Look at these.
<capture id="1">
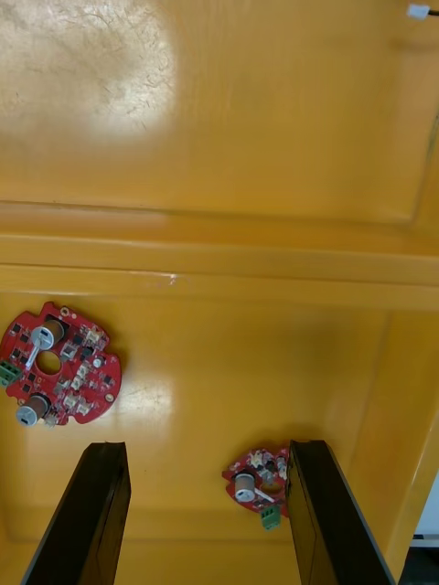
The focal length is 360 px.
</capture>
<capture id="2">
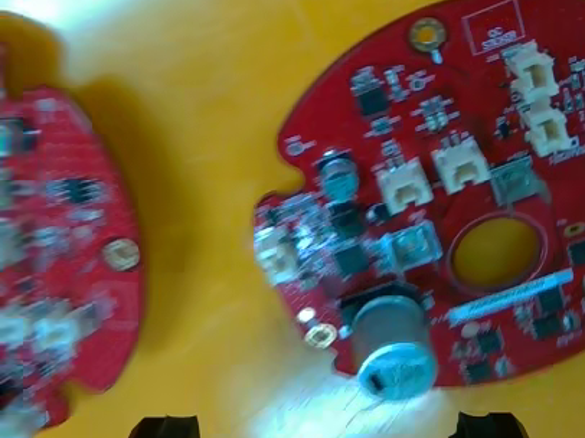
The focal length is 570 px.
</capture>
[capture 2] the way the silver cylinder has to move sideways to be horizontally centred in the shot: left.
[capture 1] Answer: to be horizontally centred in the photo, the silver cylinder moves right.
